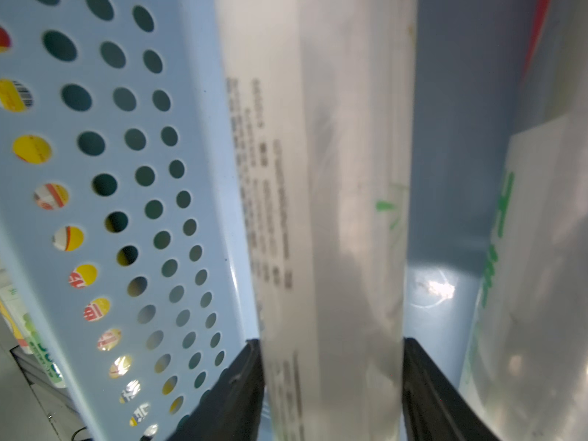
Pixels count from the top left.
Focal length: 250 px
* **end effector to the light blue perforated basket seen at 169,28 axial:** 6cm
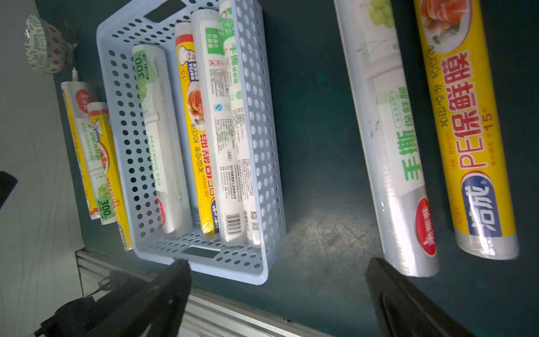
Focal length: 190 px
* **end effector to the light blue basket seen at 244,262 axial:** 10cm
